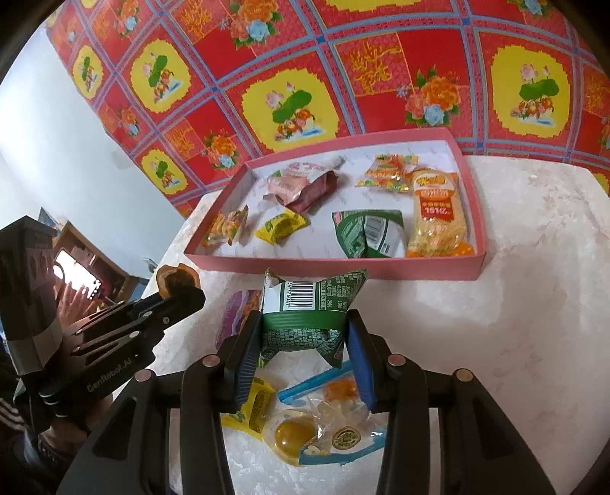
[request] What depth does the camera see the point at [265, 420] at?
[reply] 12.8 cm
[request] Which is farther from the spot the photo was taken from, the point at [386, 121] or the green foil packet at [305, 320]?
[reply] The point at [386, 121]
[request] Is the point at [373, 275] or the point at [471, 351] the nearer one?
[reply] The point at [471, 351]
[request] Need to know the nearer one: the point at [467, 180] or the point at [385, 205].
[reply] The point at [467, 180]
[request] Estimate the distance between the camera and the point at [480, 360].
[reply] 10.2 cm
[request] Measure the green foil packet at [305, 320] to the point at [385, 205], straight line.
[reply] 14.7 cm
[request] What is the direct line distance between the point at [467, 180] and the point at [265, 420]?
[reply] 23.4 cm
